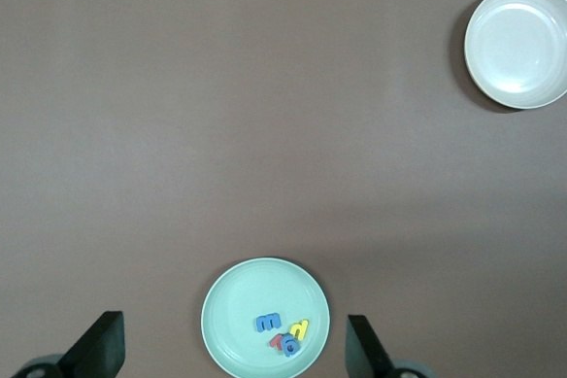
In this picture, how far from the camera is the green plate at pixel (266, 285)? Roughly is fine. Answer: 60 cm
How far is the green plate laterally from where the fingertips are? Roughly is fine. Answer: Right by 2 cm
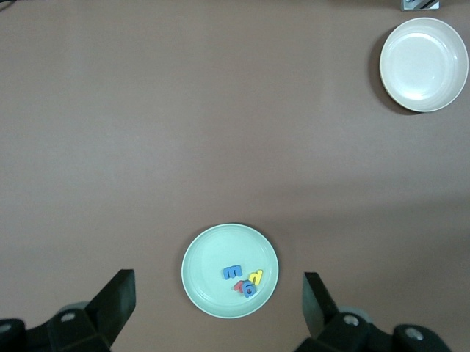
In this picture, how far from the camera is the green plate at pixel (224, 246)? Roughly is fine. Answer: 60 cm
